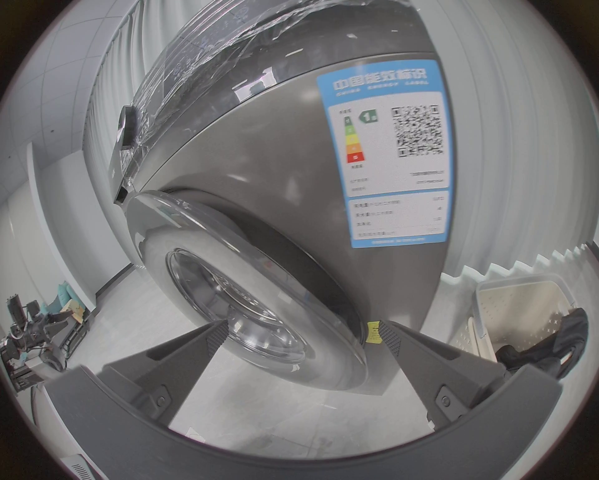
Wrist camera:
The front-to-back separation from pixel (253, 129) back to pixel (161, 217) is 1.0 in.
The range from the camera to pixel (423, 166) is 2.8 in.
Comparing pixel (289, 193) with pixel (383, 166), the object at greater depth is pixel (289, 193).
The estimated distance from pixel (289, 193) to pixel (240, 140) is 2.0 in.
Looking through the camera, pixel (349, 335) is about 4.5 in away.
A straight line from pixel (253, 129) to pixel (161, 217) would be 4.3 in long.
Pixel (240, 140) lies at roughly 3.8 in from the camera.
